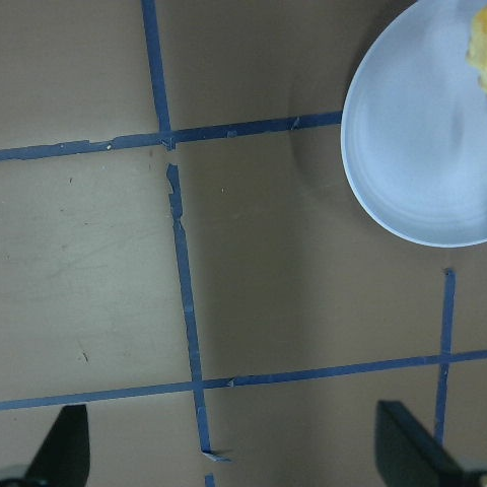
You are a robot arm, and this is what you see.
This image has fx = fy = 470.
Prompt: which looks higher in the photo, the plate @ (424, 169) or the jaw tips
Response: The plate @ (424, 169)

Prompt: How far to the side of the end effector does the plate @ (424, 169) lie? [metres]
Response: Right by 0.184 m

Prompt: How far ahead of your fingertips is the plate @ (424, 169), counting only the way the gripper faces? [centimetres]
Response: 24.6 cm

